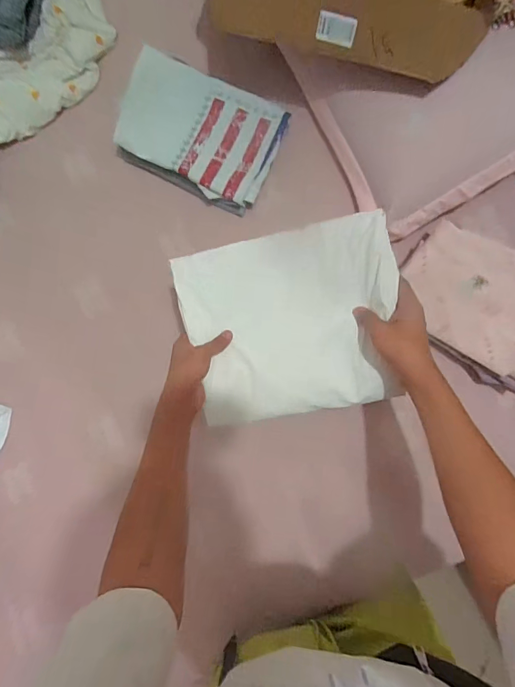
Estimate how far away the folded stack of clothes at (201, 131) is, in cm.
66.3
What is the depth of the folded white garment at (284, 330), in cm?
52.8
